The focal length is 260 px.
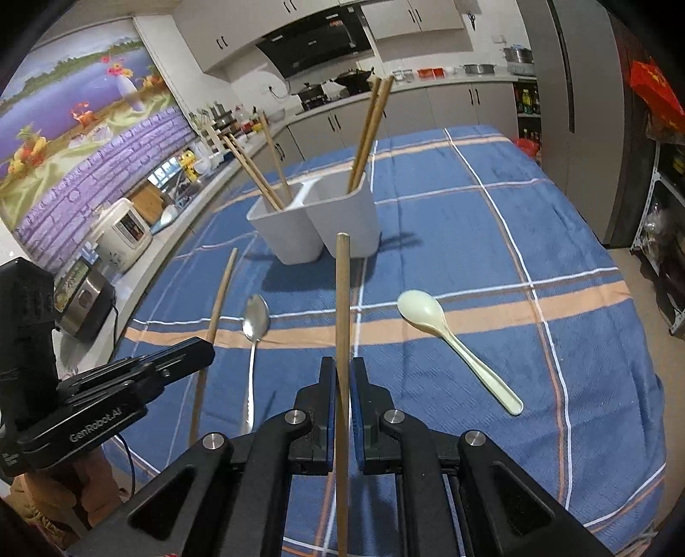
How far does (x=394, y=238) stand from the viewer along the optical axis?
327mm

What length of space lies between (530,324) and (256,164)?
5.460ft

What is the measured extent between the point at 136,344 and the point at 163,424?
0.745ft

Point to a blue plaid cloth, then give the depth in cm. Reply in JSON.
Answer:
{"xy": [492, 239], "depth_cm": 26.7}

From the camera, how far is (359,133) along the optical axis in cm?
186.2

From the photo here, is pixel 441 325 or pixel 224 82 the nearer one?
pixel 441 325

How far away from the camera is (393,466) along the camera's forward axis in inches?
2.59

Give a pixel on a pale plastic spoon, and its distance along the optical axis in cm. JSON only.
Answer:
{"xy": [422, 310], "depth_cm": 23.9}

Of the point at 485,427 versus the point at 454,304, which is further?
the point at 454,304

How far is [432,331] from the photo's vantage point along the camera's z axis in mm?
226

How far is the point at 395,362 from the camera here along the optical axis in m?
0.223

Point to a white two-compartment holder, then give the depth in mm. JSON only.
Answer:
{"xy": [317, 218], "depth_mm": 283}

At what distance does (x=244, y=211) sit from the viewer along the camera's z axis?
0.572 metres

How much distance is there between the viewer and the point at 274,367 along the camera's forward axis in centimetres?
26.5

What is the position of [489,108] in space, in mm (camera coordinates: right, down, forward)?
(1207, -1496, 1434)

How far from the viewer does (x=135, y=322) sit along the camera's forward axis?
0.445 meters

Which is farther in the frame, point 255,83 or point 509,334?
point 255,83

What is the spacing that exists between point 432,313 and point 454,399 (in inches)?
3.26

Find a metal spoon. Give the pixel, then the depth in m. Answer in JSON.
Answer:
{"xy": [256, 319], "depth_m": 0.304}

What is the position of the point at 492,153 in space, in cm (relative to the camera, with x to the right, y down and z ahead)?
(29.9, -27.7, 39.0)
